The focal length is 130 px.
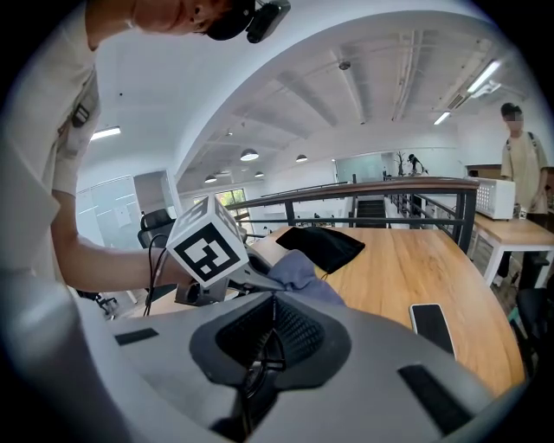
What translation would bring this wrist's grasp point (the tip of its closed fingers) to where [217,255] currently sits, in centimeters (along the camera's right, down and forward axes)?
(-5.3, -2.3, 1.5)

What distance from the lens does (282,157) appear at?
5.92 meters

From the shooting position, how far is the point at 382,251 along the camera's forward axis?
0.41 metres

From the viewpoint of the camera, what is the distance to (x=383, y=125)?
3.43 m

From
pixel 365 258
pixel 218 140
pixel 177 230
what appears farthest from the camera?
pixel 218 140

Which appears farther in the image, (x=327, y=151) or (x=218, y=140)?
(x=327, y=151)

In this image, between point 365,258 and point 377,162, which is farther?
point 377,162

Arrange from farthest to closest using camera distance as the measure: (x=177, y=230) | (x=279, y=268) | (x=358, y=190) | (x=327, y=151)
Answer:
(x=327, y=151)
(x=358, y=190)
(x=279, y=268)
(x=177, y=230)

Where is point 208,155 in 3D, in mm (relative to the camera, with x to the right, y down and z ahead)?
(-2765, -2775, 4439)

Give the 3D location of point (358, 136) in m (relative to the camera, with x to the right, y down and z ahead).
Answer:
(3.205, -3.549, 4.109)

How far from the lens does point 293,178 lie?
6.04m

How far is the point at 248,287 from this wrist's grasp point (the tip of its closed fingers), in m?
0.09

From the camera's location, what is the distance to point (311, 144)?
16.772ft

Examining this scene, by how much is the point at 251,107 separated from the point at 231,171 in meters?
3.51

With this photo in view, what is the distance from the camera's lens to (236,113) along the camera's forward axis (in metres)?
2.75

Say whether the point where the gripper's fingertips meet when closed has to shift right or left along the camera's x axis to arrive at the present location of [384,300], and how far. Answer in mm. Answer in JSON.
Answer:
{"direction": "right", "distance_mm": 255}

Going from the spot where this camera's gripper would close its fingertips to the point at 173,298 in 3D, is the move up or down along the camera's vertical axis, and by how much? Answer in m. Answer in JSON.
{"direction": "down", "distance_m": 0.217}

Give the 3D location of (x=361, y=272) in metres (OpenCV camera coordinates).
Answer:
(0.250, 0.143, 0.341)

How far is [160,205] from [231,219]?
16.902 ft

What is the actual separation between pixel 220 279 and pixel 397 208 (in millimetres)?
3869

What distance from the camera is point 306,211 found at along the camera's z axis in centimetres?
557.0

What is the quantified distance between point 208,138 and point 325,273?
7.691ft

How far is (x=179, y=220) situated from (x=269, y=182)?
7000 mm

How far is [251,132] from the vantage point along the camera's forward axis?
12.807 ft

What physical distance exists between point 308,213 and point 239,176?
382.0 cm

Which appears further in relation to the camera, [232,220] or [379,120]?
[379,120]

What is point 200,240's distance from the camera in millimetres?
112
